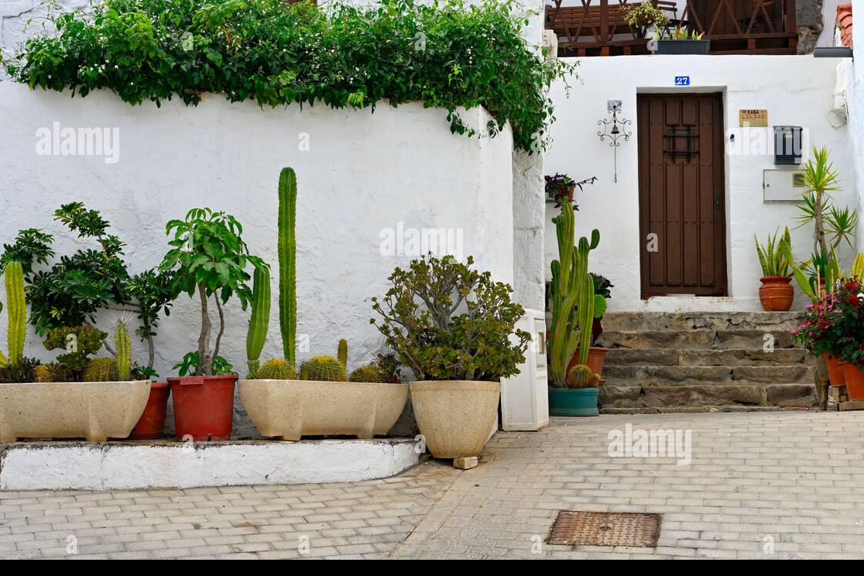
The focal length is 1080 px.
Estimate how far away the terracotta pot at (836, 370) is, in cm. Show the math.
Opposite edges: (831, 355), (838, 387)
True size ≈ 29.2 cm
Size in pixels = √((838 − 831)² + (387 − 355)²) = 33 px
Distance from the camera = focal length × true size / size in pixels = 1080 × 29.2 / 33 = 955.6 cm
